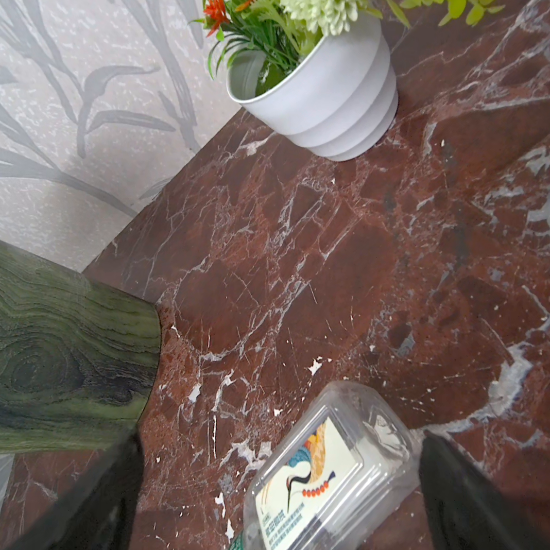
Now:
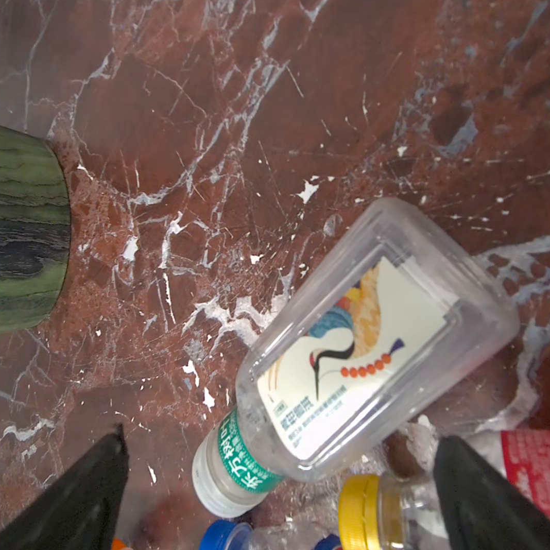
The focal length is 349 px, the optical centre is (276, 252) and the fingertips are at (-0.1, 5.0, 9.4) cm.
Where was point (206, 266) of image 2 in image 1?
[244, 413]
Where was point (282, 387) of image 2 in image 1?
[269, 502]
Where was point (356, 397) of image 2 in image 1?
[309, 512]
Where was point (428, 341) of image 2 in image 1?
[348, 475]
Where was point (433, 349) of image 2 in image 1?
[350, 481]
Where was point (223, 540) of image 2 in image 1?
out of view
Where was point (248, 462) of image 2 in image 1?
out of view
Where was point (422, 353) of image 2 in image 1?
[345, 483]
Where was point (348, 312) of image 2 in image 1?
[309, 451]
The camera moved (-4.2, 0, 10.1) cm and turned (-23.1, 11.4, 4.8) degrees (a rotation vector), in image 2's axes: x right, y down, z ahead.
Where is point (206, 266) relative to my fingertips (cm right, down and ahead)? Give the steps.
Same point in image 1: (244, 413)
Lens distortion: small, but non-square pixels can throw off triangulation
Estimated depth: about 23.1 cm
Right of the camera = (x - centre x) * depth / focal length = (206 - 276) * 23.1 / 349 = -4.6 cm
Down from the camera = (y - centre y) * depth / focal length = (266 - 252) * 23.1 / 349 = 0.9 cm
Offset = (right, down, depth) - fingertips = (-4.6, 0.9, 23.1) - (-0.1, 5.0, 9.4) = (-4.5, -4.1, 13.7) cm
Would the fingertips close on that exact spot? no
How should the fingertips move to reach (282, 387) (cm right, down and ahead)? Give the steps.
Same point in image 1: (269, 502)
Lens distortion: small
With the camera's turn undone = (269, 502) rotated by (23.1, -11.4, -4.8) degrees = (217, 334)
Disparity in x = 217 - 282 = -65 px
Pixels from centre = 217 - 276 = -59 px
Depth = (focal length * move right - pixels from centre * move ahead) / disparity = (349 * (-4.2) - (-59) * 10.1) / (-65) = (-1465.8 - (-595.9)) / (-65) = -869.9 / (-65) = 13.4 cm
Right of the camera: about 0.3 cm
Down from the camera: about 4.9 cm
Offset = (right, down, depth) - fingertips = (0.3, 4.9, 13.4) - (-0.1, 5.0, 9.4) = (0.4, -0.1, 4.0) cm
Would the fingertips close on that exact spot? no
